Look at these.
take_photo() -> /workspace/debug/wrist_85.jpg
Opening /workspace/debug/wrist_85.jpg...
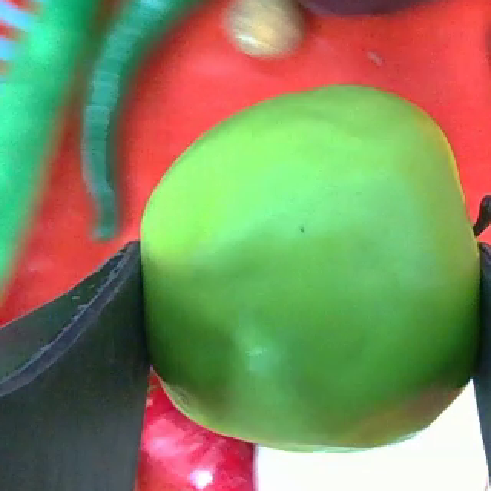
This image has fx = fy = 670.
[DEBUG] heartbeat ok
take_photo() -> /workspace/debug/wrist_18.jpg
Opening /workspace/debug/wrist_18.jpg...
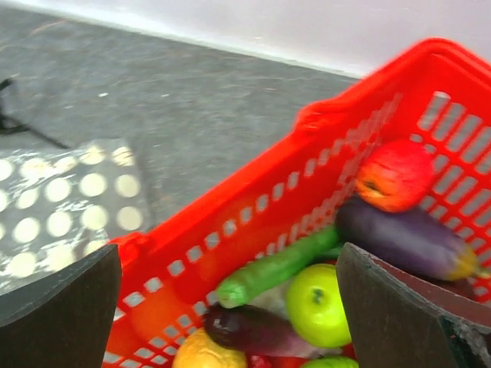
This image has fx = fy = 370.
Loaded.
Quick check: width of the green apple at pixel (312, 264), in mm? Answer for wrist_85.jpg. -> 63 millimeters
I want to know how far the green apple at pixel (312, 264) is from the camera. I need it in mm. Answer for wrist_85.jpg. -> 111 millimeters
